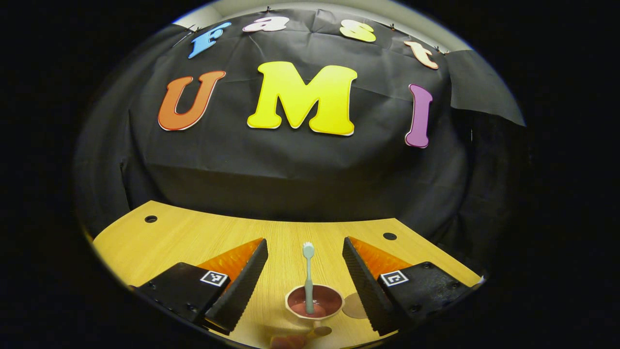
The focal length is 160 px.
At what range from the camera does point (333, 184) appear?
19.08 inches

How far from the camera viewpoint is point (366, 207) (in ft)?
1.73

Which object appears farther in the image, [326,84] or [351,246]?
[326,84]

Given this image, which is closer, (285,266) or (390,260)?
(390,260)

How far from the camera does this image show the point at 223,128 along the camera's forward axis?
399 millimetres

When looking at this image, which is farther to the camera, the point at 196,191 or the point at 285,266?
the point at 196,191

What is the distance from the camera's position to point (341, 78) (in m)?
0.39

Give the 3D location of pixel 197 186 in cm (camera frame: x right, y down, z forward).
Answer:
(-36.9, 3.4, 41.9)

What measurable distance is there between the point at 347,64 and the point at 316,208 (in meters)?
0.58

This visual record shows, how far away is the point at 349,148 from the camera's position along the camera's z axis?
0.46 meters

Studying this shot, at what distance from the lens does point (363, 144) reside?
459 mm

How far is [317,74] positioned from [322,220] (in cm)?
55.0

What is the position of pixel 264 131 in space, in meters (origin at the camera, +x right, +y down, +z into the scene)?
(-0.128, -0.155, 0.422)

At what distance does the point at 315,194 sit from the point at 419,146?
0.45 metres

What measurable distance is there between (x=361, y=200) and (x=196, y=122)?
0.64m

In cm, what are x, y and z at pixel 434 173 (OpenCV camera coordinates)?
(53.7, -2.2, 50.1)

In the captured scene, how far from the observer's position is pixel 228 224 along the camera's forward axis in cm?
38.7

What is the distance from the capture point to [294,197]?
0.48 metres

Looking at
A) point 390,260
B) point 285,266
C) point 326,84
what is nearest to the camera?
point 390,260

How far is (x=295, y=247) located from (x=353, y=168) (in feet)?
1.04

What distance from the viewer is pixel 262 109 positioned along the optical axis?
0.40 meters

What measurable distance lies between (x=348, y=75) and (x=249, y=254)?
0.56 m

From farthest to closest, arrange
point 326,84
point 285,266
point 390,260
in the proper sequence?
point 326,84
point 285,266
point 390,260
